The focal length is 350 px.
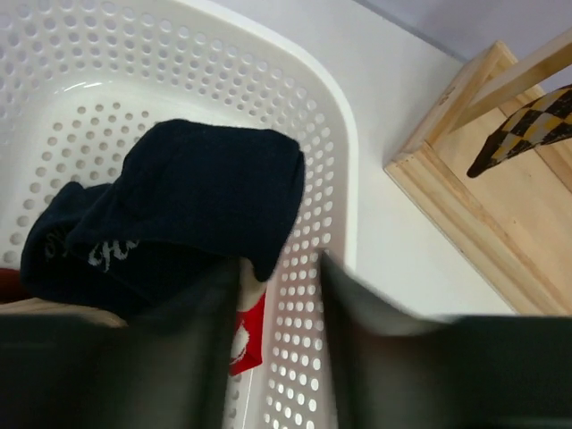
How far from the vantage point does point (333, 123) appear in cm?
25.2

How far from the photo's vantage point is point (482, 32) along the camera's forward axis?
456 mm

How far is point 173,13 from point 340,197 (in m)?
0.16

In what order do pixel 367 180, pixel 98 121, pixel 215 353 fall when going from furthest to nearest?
pixel 367 180 > pixel 98 121 > pixel 215 353

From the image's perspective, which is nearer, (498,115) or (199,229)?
(199,229)

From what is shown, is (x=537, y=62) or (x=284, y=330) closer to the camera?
(x=284, y=330)

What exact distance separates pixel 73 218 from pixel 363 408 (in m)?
0.18

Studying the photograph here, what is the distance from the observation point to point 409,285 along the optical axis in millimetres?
341

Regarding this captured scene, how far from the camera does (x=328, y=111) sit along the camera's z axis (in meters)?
0.25

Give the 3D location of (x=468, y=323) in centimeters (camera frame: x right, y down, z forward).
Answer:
(1.8, 1.1, 3.5)

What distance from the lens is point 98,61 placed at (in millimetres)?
250

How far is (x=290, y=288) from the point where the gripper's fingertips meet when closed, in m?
0.12

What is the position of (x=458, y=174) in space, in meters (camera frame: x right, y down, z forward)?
(0.198, -0.048, 0.401)

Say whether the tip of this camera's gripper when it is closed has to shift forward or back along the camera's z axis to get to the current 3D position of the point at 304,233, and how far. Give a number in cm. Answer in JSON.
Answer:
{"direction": "forward", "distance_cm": 11.5}

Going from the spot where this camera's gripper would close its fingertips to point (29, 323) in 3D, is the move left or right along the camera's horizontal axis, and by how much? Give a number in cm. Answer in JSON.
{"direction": "left", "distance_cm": 2.2}

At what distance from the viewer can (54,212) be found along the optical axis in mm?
195

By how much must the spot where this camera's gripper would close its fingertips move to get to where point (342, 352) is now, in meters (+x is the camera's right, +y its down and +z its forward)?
(0.017, 0.014, -0.067)

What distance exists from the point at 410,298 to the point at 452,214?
0.09 m

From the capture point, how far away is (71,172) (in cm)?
24.3

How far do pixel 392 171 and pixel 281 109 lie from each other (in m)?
0.14

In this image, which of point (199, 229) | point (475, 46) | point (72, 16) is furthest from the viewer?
point (475, 46)

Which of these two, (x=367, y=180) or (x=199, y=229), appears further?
(x=367, y=180)

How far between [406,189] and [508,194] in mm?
164

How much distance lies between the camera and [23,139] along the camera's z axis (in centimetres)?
23.1

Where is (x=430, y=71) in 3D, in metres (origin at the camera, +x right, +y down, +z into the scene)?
(0.178, -0.181, 0.433)

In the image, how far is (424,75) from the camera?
1.402 feet

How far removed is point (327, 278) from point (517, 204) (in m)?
0.42
